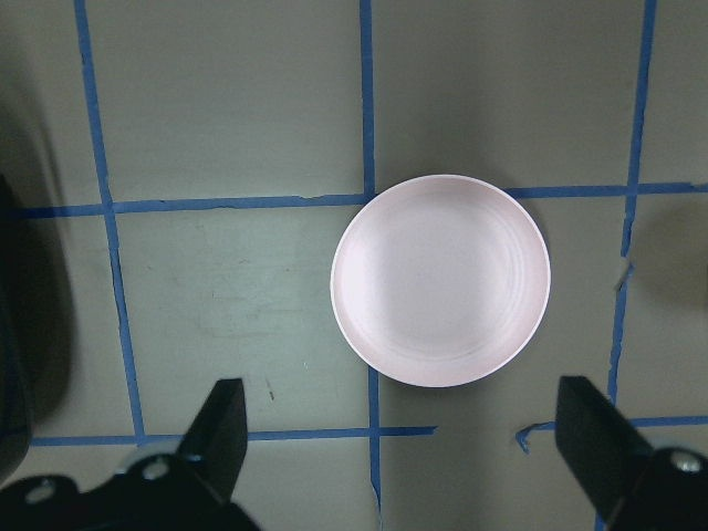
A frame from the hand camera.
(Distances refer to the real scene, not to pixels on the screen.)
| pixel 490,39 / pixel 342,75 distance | 0.129 m. |
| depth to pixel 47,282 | 0.487 m. |
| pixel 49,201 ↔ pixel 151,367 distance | 0.180 m. |
